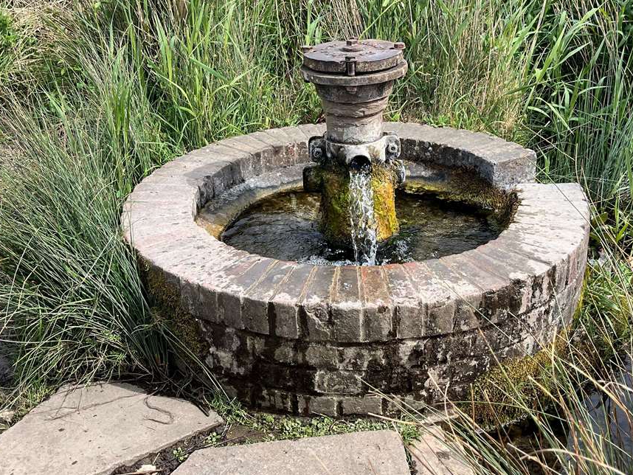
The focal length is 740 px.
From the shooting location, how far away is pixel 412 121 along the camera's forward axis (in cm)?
414

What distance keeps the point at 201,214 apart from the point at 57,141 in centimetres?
84

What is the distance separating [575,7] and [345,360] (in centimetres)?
275

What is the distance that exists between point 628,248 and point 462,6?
168 centimetres

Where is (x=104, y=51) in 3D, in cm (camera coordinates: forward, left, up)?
(401, 114, 101)

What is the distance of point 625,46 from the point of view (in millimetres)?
3775

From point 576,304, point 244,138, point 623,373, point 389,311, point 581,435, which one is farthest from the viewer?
point 244,138

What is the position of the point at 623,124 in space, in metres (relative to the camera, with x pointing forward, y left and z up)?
(3.42, -1.46, 0.54)

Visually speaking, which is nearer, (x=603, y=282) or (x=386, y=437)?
(x=386, y=437)

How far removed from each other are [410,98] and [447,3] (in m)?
0.60

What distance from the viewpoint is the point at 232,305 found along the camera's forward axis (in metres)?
2.29

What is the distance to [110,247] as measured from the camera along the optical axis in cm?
263

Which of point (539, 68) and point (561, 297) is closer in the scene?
point (561, 297)

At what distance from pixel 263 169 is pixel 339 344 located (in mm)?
1403

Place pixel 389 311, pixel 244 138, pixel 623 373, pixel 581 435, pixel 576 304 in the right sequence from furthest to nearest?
pixel 244 138, pixel 576 304, pixel 389 311, pixel 623 373, pixel 581 435

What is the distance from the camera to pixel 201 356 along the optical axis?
2.48 metres

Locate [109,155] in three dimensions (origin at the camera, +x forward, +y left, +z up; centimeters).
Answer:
(344, 95, 38)

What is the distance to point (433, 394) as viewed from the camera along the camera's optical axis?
92.1 inches

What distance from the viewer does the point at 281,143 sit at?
348 centimetres

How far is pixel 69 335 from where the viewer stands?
8.60 ft

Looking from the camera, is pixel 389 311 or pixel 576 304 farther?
pixel 576 304

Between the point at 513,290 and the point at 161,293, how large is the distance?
1148mm

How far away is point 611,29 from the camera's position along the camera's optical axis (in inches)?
143
